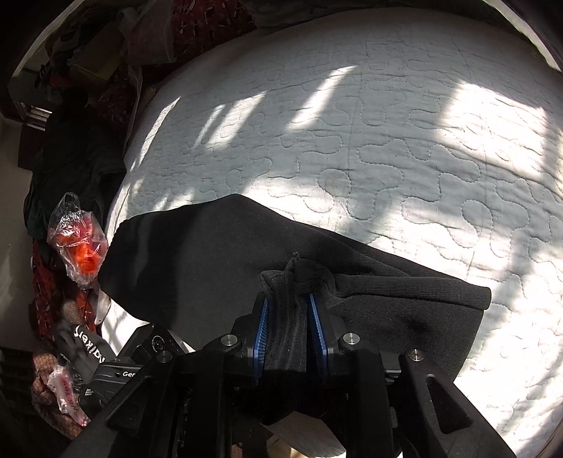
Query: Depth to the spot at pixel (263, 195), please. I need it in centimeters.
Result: Approximately 16.1 cm.
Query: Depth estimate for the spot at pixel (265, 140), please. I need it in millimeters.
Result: 170 mm or so.
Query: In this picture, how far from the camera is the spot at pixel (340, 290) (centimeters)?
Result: 11.8 cm, roughly.
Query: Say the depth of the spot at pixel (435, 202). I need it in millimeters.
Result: Estimated at 103 mm.
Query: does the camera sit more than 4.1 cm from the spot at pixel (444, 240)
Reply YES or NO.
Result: YES
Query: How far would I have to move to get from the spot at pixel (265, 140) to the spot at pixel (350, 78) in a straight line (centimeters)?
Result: Around 9.2 cm.
